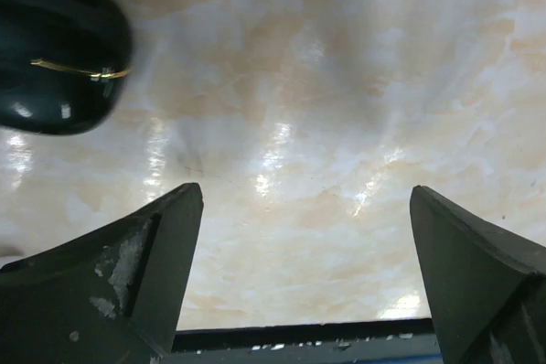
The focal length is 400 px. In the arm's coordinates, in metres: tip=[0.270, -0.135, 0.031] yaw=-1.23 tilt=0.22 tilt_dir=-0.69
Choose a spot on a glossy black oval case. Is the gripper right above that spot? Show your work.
Glossy black oval case: at (20, 38)
Going straight down, the gripper lands at: (294, 161)
Offset right in the picture ~ -0.062 m
Offset up in the picture ~ 0.075 m
Picture right, in the arm's axes = (cos(yaw), sin(yaw)) = (cos(-1.23), sin(-1.23)) = (0.334, -0.942)
Picture up, in the arm's axes = (-sin(yaw), cos(yaw)) = (0.942, 0.334)
Move = offset right * picture right + offset up * picture up = -0.062 * (0.334, -0.942) + 0.075 * (0.942, 0.334) = (0.050, 0.083) m
Goal = tip + move = (0.270, -0.135) + (0.050, 0.083) = (0.320, -0.052) m
Distance to move = sqrt(0.050**2 + 0.083**2) = 0.097 m
Lined up (within 0.02 m)? 0.097 >= 0.02, so no
